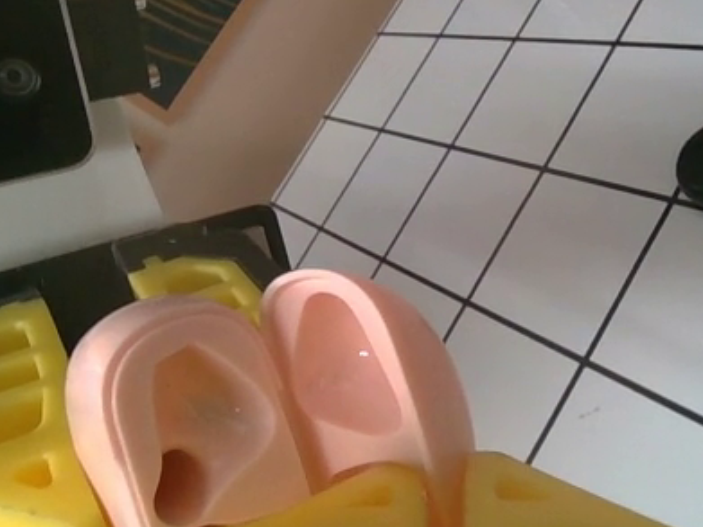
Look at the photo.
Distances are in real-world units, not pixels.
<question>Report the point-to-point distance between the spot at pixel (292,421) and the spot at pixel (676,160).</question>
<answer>35.1 cm</answer>
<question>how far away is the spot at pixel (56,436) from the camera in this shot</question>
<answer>10.3 cm</answer>
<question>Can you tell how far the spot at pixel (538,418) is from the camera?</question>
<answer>37.1 cm</answer>
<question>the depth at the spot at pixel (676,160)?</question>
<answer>37.8 cm</answer>
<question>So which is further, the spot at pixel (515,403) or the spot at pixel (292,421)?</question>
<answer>the spot at pixel (515,403)</answer>
